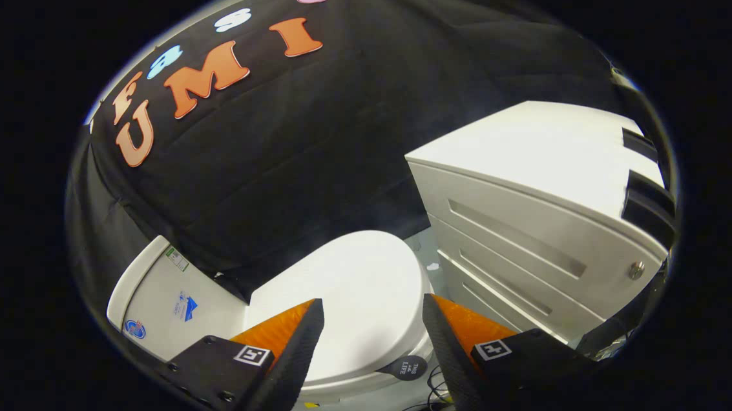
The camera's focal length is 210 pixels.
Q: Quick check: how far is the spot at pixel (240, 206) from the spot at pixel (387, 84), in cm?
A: 91.9 centimetres.
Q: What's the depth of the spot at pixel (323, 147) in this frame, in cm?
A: 85.2 centimetres.
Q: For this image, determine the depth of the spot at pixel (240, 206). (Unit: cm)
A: 84.1 centimetres.
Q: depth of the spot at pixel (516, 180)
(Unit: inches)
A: 6.4 inches.
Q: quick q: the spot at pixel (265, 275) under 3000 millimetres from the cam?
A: Yes.
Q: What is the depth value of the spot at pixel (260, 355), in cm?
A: 5.9 centimetres.
